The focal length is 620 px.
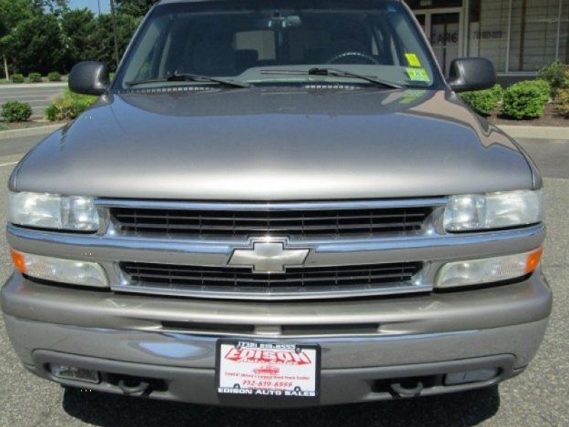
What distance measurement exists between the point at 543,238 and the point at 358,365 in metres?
0.86

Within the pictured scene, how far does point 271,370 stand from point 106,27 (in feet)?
179

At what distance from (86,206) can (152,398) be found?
73 centimetres

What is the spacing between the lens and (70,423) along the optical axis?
8.73 feet

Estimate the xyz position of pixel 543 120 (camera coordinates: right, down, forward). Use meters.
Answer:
(5.11, -1.83, 12.43)

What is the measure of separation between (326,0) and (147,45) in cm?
111

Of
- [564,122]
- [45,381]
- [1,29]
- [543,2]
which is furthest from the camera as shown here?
[1,29]

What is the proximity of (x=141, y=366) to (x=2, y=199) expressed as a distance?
5803 mm

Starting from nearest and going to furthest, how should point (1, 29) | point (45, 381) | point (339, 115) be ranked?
point (339, 115), point (45, 381), point (1, 29)

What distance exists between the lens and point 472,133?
2489 mm

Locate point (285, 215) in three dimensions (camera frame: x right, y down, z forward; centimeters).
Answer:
(0, 1, 209)

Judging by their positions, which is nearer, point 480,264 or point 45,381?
point 480,264

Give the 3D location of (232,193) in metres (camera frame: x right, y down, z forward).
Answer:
(-0.17, -0.07, 2.06)

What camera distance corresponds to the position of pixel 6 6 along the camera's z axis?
50391 mm

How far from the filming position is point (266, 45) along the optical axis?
3480mm

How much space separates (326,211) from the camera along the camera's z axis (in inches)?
82.6

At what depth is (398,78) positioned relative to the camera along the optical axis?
332cm

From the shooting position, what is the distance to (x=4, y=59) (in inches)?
2061

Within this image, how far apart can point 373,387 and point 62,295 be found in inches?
45.6

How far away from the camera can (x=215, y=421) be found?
2.68 meters

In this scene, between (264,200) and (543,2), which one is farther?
(543,2)

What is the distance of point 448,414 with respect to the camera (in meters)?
2.74

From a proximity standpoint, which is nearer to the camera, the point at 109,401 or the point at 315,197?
the point at 315,197
